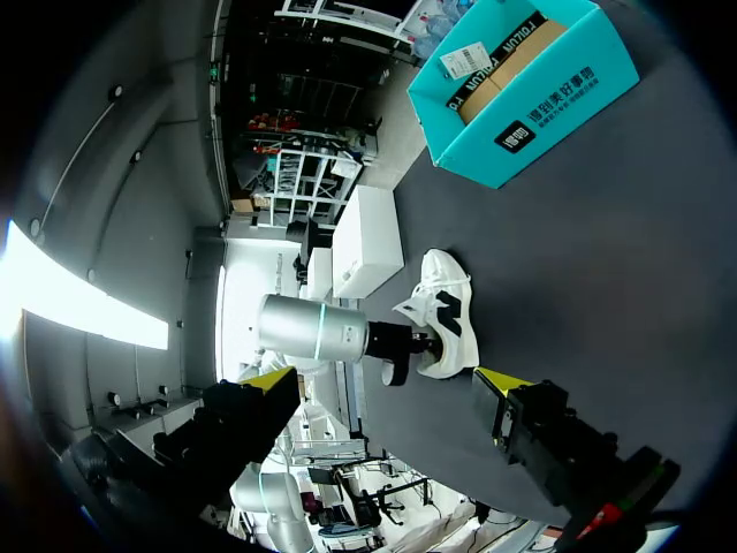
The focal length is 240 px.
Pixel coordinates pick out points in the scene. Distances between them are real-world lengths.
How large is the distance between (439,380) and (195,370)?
17.005ft

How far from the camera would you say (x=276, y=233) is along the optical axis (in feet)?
16.28

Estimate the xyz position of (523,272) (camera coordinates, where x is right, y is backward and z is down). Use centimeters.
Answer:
(23.9, -37.3, -1.9)

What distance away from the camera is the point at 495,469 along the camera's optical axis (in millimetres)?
354

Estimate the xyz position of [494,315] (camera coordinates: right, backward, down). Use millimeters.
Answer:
(209, -431, 61)

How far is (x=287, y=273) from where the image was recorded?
15.705 feet

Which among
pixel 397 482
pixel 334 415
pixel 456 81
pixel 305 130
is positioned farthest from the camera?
pixel 305 130

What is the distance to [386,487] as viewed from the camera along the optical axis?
7.673 ft

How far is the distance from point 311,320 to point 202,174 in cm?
435.6

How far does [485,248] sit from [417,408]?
19.55 inches

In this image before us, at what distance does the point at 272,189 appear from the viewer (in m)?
3.66

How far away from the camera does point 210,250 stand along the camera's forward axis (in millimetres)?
4290

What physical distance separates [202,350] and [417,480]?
4.53 m

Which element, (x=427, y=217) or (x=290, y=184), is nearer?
(x=427, y=217)

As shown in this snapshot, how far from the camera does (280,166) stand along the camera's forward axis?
3163mm

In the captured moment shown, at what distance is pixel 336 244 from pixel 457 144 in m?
0.81

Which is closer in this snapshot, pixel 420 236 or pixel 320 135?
pixel 420 236

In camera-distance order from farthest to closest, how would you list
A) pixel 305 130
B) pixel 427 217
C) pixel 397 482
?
1. pixel 305 130
2. pixel 397 482
3. pixel 427 217

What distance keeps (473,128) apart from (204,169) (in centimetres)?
437.6

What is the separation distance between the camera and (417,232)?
696 mm

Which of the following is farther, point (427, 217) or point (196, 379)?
point (196, 379)

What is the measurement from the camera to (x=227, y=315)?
420.0 cm

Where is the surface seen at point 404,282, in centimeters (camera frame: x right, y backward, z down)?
(5.9, -75.6, -0.2)
